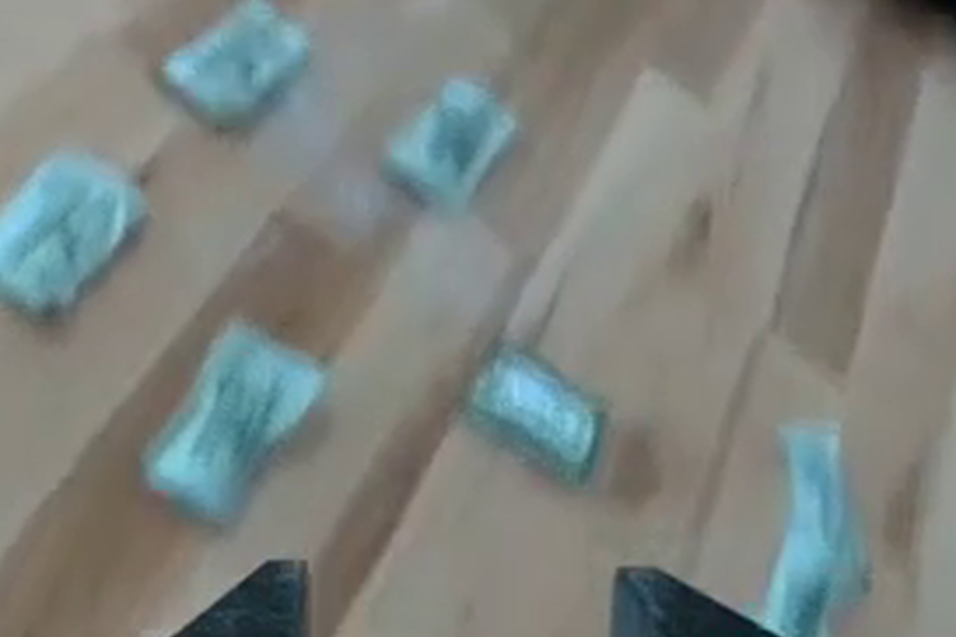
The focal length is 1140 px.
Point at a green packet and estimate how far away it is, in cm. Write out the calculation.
Location: (260, 386)
Endpoints: (189, 397), (276, 450)
Size in pixels = sqrt((276 - 189)^2 + (450 - 397)^2) = 102 px
Real size: about 3.0 cm
Distance = focal length * real size / size in pixels = 1140 * 3.0 / 102 = 33.5 cm
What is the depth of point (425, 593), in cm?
33.8
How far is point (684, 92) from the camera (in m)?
0.505
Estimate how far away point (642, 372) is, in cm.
41.3
